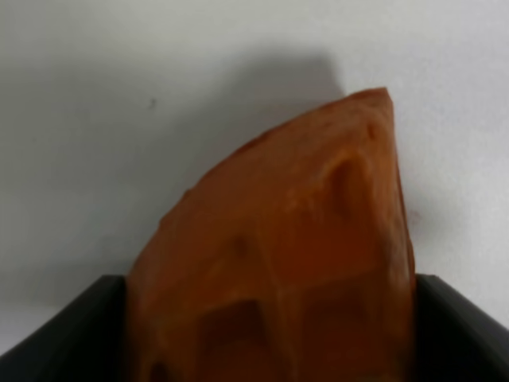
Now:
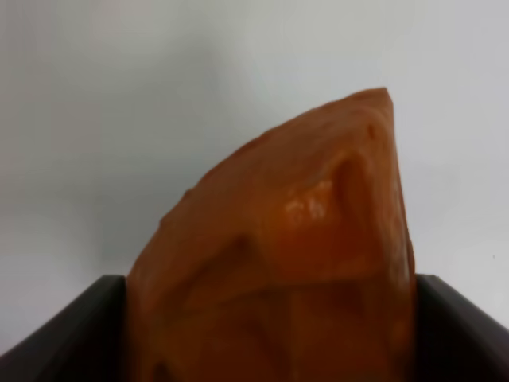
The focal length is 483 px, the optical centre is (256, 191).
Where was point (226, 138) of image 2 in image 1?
[110, 21]
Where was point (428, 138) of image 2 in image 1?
[483, 15]
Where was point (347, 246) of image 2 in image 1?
moved
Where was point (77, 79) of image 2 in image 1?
out of view
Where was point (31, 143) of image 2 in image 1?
out of view
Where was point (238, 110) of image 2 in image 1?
out of view
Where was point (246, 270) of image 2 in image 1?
moved
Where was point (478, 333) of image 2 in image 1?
on the gripper
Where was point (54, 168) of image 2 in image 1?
out of view
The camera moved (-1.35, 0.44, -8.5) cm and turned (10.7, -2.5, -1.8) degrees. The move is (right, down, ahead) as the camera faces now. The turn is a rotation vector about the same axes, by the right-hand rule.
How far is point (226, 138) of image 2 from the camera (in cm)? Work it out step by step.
Match in image 1: (110, 21)
Lens distortion: small
Corrected for the turn = (110, 21) rotated by (-10.7, 2.5, 1.8) degrees = (143, 115)
Shift in x = 143 - 226 = -83 px
Pixels from centre = 143 - 256 = -113 px
Depth = (focal length · move right - pixels from centre · move ahead) / shift = (483 · (-1.35) - (-113) · (-8.5)) / (-83) = (-652.05 - 960.5) / (-83) = -1612.55 / (-83) = 19.4 cm
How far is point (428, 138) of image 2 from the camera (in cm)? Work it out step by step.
Match in image 1: (483, 15)
Lens distortion: small
Corrected for the turn = (483, 15) rotated by (-10.7, 2.5, 1.8) degrees = (502, 116)
Shift in x = 502 - 428 = 74 px
Pixels from centre = 502 - 256 = 246 px
Depth = (focal length · move right - pixels from centre · move ahead) / shift = (483 · (-1.35) - 246 · (-8.5)) / 74 = (-652.05 - (-2091)) / 74 = 1438.95 / 74 = 19.4 cm
